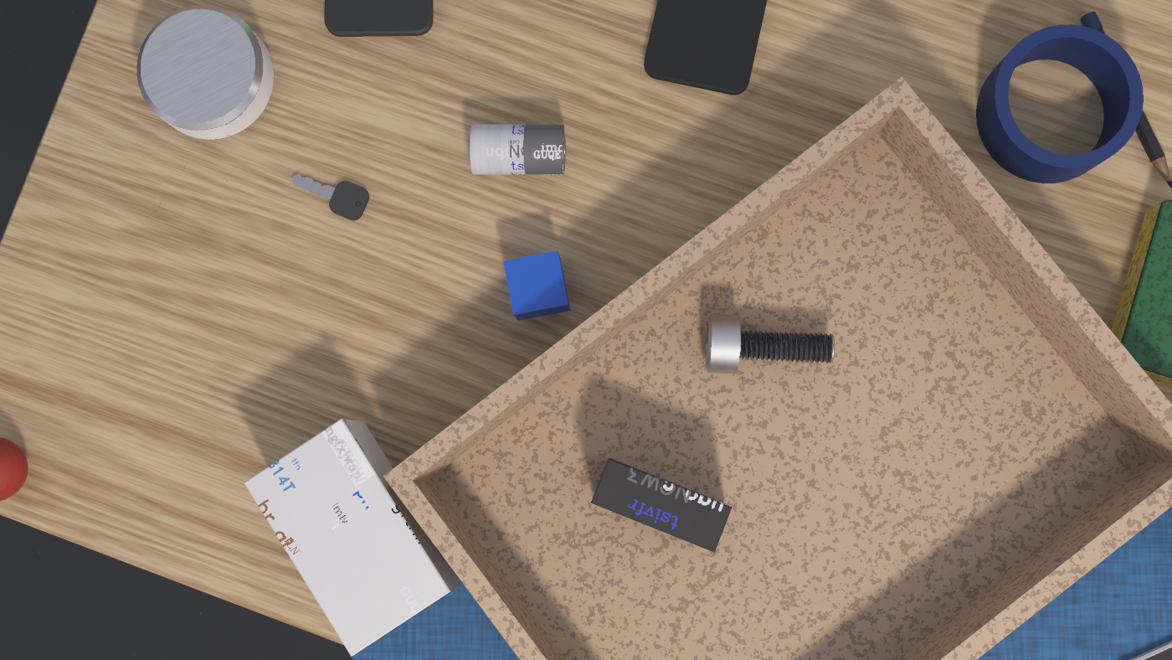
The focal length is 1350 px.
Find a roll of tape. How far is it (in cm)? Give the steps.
Location: (1091, 62)
Edges: (1018, 43), (1098, 163)
Apparent size = √((1098 − 1018)² + (163 − 43)²) = 144 px
True size ≈ 9.2 cm
Depth = focal length × true size ÷ apparent size = 1350 × 9.2 ÷ 144 = 86.2 cm
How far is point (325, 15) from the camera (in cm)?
91.7
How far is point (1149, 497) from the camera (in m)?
0.796
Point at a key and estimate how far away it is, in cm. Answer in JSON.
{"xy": [338, 196], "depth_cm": 90.9}
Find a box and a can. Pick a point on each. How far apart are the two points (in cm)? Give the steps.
Box: at (352, 533), depth ≈ 81.9 cm
Can: at (205, 72), depth ≈ 88.8 cm
Gap in the image plane ≈ 31.3 cm
Depth gap = 88.8 − 81.9 = 6.9 cm
Distance = √(gap in the image plane² + depth gap²) = √(31.3² + 6.9²) = 32.1 cm
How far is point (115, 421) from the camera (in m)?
0.904
